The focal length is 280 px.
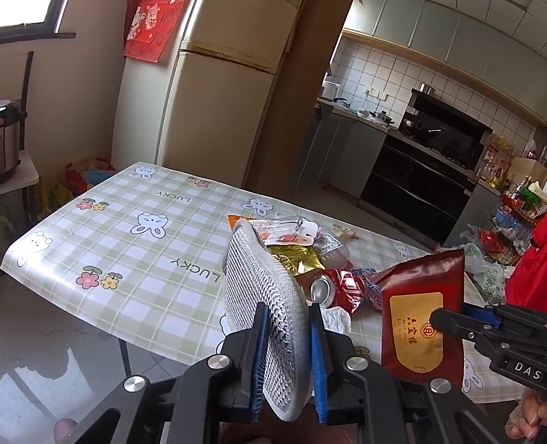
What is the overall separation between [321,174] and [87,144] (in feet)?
5.85

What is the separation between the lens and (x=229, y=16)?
0.73 meters

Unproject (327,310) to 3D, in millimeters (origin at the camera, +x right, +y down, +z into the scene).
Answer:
(81, 132, 396)

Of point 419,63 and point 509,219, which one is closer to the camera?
point 509,219

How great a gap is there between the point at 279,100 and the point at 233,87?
0.959 ft

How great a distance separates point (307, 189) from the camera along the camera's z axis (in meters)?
2.21

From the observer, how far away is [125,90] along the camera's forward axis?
95.6cm

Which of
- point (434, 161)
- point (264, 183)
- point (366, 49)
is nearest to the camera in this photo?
point (264, 183)

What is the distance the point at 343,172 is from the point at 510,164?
172.8cm

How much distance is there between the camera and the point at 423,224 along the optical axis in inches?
88.49

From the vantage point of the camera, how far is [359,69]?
2.65 m

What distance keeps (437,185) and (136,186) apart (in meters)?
2.28

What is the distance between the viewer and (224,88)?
2.962ft

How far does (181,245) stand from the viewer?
531mm

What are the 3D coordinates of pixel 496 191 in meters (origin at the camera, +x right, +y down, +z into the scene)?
(1.853, -0.291, 1.754)

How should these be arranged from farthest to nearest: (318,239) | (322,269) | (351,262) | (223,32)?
(223,32)
(351,262)
(318,239)
(322,269)

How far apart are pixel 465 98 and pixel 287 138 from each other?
2.20 metres

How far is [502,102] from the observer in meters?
1.81

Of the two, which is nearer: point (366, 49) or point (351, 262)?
point (351, 262)

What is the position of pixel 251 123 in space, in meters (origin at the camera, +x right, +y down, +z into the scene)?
(-0.097, -0.424, 1.135)

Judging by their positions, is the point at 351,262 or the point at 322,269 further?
the point at 351,262

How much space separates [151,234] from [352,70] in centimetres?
298.6

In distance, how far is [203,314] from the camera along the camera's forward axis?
401 mm
